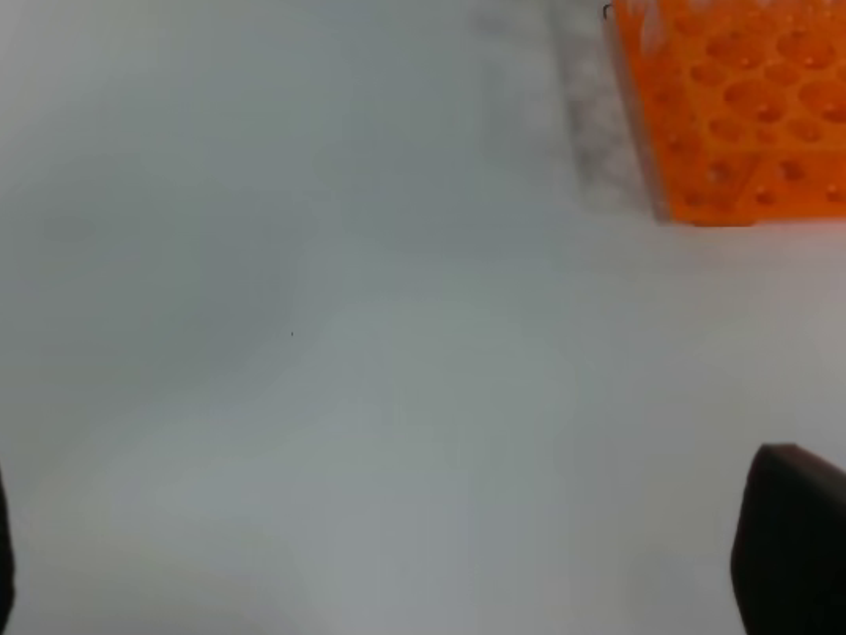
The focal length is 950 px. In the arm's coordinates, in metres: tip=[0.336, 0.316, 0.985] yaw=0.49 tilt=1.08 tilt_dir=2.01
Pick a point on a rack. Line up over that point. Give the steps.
Rack: at (742, 104)
Where the gripper would land: below the picture
Offset right in the picture ≈ 0.176 m
Offset up in the picture ≈ 0.258 m
Picture right, in the arm's axes = (cos(yaw), sin(yaw)) = (cos(0.49), sin(0.49)) = (0.882, 0.471)
Picture up, in the arm's axes = (-sin(yaw), cos(yaw)) = (-0.471, 0.882)
Move = offset right * picture right + offset up * picture up = 0.176 * (0.882, 0.471) + 0.258 * (-0.471, 0.882) = (0.034, 0.310) m
Goal = tip + move = (0.336, 0.316) + (0.034, 0.310) = (0.370, 0.626) m
Length of the move = sqrt(0.034^2 + 0.310^2) = 0.312 m
Lined up before the move (within 0.02 m)? 0.312 >= 0.02, so no
